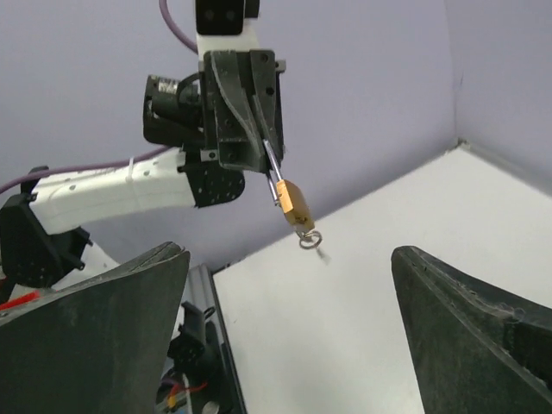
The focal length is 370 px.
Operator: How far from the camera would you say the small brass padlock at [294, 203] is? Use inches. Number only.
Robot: 9.2
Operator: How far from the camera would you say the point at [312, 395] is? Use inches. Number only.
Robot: 23.3
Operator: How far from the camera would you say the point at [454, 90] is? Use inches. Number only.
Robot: 35.0
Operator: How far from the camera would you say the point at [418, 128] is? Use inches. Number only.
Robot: 36.2
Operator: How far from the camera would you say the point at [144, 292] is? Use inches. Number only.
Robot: 4.3
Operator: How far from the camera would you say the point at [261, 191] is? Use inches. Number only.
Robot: 34.6
